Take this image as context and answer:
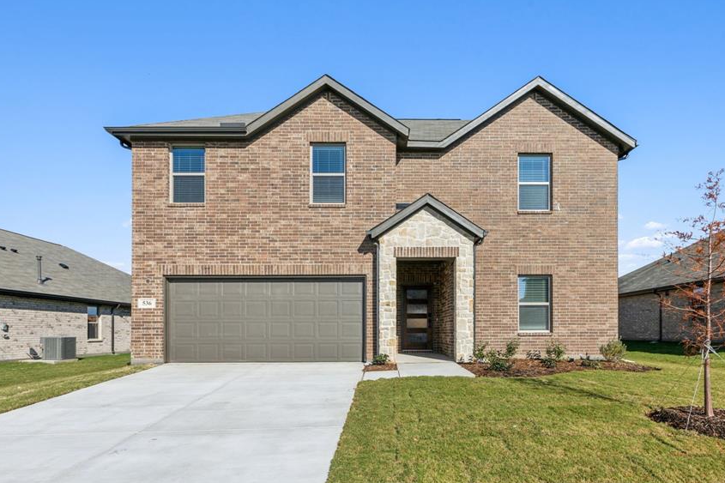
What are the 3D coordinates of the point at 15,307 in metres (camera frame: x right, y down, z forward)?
(-14.82, 2.81, 23.73)

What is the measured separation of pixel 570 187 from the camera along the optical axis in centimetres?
1665

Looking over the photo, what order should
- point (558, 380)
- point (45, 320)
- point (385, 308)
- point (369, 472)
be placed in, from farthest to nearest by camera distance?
point (45, 320) → point (385, 308) → point (558, 380) → point (369, 472)

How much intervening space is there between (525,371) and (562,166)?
691 centimetres

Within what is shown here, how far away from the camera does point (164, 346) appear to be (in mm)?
15867

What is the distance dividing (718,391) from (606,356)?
4986mm

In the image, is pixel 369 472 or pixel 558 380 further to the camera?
pixel 558 380

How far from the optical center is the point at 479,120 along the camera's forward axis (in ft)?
54.4

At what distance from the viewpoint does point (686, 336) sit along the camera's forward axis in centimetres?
2368

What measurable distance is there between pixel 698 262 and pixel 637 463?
3834mm

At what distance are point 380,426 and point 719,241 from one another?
596 centimetres

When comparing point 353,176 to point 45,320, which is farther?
point 45,320

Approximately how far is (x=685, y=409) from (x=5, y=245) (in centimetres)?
3051

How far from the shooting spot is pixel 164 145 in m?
16.1

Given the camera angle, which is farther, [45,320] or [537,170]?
[45,320]

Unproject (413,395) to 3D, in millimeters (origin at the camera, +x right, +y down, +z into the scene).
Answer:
(1012, 2998, 10457)

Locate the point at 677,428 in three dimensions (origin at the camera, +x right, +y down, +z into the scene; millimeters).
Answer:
(4683, 2781, 7761)

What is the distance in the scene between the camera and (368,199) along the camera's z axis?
15856mm

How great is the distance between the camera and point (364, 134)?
1599 centimetres

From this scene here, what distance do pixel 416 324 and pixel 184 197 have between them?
8.45m

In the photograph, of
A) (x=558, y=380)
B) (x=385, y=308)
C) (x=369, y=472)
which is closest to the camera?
(x=369, y=472)

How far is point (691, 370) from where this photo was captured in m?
14.4

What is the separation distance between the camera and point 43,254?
30.2 m
